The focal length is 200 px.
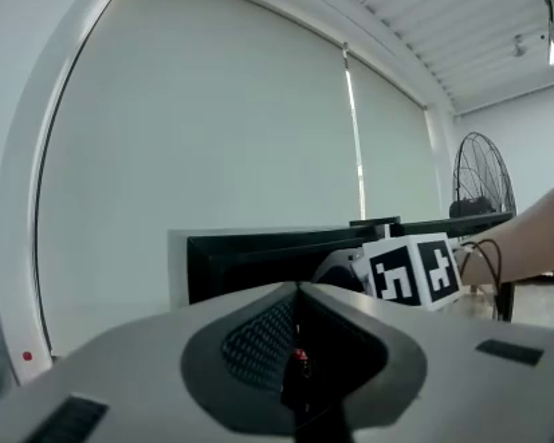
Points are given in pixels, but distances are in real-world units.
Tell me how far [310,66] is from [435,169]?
222.9 cm

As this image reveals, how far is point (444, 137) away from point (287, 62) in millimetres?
2441

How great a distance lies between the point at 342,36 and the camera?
4.012 ft

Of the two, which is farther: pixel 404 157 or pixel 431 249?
pixel 404 157

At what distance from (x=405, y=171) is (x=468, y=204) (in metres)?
1.14

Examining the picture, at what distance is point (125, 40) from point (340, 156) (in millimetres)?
1412

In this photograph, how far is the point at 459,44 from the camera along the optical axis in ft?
4.04

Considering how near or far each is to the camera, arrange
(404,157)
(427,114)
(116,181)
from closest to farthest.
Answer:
(116,181)
(404,157)
(427,114)

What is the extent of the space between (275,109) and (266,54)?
395 mm

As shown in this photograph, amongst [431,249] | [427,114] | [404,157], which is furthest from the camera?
[427,114]

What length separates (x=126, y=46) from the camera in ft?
2.02

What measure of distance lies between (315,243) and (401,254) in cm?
15.1

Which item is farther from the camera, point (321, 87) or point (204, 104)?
point (321, 87)

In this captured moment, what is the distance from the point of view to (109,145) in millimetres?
654

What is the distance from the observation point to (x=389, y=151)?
1619 millimetres

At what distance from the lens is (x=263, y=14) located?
3.151 ft

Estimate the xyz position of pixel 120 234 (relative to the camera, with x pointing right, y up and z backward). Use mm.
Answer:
(-619, -70, -707)

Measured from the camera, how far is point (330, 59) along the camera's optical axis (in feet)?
4.15

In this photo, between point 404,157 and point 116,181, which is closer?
point 116,181

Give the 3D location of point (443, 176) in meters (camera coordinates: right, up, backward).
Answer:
(2.240, 0.533, -2.184)

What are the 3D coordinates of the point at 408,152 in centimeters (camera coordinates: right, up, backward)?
(140.5, 70.2, -181.9)

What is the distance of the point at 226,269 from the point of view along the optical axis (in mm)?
219

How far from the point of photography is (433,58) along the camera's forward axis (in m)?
1.55
